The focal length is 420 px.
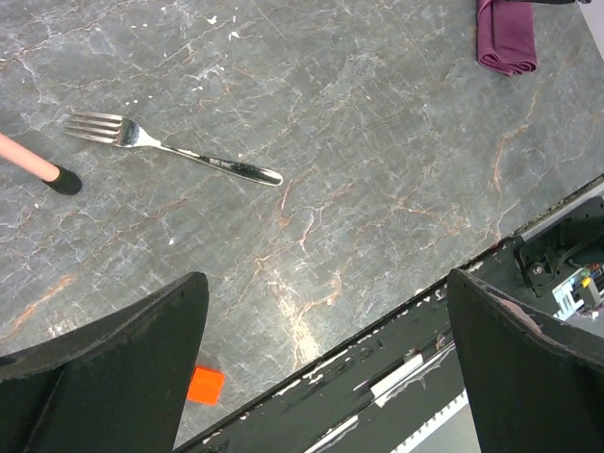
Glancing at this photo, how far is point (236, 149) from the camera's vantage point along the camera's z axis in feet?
1.348

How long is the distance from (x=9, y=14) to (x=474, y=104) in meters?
0.499

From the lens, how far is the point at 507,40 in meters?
0.549

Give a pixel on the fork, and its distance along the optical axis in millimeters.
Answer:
[171,149], 386 millimeters

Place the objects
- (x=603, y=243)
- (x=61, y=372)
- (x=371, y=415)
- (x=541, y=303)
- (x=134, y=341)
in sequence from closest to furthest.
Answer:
(x=61, y=372) < (x=134, y=341) < (x=371, y=415) < (x=603, y=243) < (x=541, y=303)

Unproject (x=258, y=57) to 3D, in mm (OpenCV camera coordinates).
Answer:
(-45, -176, 434)

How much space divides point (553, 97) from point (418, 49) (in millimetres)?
240

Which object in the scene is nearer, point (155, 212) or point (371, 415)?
point (155, 212)

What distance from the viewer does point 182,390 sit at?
12.5 centimetres

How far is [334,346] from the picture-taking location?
41.4 cm

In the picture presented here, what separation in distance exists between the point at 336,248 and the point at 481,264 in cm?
19.4

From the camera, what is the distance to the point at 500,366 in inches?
3.89

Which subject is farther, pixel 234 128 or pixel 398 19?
pixel 398 19

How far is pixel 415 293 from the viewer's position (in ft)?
1.491

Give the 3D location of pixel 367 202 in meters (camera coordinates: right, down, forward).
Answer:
(0.073, -0.026, 0.451)

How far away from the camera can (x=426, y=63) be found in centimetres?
51.1

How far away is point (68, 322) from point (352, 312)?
0.252 meters

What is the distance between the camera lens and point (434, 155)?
0.493 m
